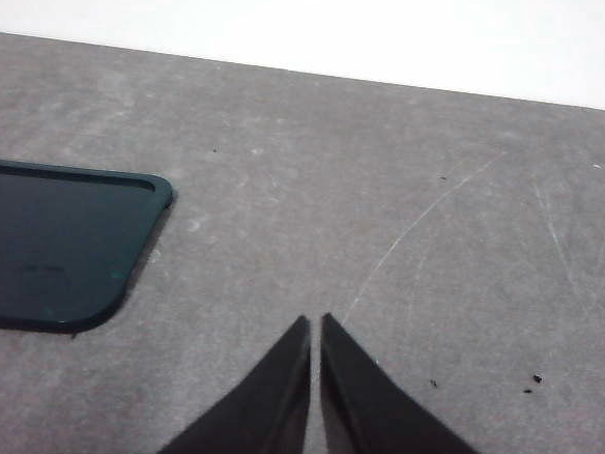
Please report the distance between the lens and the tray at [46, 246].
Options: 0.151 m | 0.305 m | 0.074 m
0.305 m
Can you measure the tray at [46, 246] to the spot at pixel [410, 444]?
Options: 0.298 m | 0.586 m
0.298 m
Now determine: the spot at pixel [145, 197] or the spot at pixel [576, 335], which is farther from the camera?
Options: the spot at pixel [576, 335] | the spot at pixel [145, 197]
the spot at pixel [145, 197]
